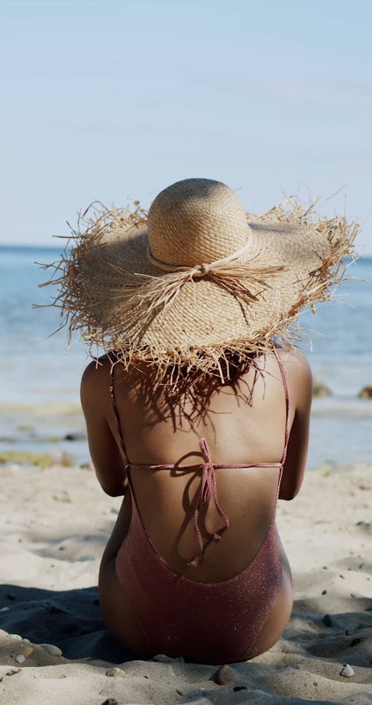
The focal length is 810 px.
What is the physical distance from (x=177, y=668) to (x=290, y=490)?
726 mm

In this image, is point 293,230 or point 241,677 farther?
point 293,230

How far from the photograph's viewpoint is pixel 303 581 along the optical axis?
3.53 m

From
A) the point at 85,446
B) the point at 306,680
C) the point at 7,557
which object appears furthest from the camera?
the point at 85,446

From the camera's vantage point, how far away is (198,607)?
2.48m

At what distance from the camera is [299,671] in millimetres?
2372

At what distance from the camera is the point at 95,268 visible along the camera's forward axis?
2.75 meters

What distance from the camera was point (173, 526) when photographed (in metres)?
2.44

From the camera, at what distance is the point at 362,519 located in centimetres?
487

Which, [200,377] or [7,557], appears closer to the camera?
[200,377]

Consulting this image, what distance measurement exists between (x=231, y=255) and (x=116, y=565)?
1.08 metres

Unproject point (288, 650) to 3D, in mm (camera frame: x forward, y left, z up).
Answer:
(2692, -340, -991)

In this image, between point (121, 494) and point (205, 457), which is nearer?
point (205, 457)

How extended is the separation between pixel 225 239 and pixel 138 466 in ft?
2.46

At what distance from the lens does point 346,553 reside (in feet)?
13.0

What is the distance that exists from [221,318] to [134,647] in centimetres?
111

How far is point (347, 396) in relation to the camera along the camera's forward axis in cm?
1083

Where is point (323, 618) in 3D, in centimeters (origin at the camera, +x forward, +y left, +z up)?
(308, -52, -101)

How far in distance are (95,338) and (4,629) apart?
1197 millimetres

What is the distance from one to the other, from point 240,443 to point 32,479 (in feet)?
12.2

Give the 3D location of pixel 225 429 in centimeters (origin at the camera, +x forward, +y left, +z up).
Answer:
(241, -12, -23)

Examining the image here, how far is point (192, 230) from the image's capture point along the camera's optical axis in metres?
2.48

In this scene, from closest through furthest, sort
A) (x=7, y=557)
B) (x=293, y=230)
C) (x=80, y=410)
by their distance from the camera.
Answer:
(x=293, y=230) → (x=7, y=557) → (x=80, y=410)
